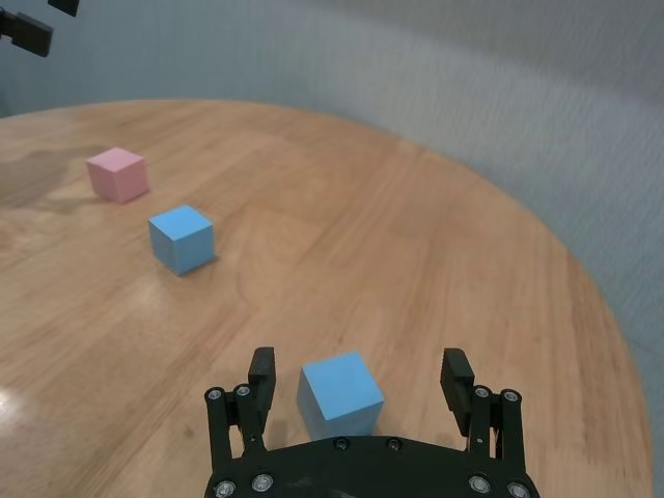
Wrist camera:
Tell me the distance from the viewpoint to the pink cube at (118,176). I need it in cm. Approx. 31.3 cm.
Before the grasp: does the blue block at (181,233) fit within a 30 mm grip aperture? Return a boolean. False
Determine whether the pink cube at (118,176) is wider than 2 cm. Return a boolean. True
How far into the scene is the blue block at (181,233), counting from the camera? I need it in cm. Approx. 25.9 cm.
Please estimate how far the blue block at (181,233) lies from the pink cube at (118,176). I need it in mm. Approx. 99 mm.
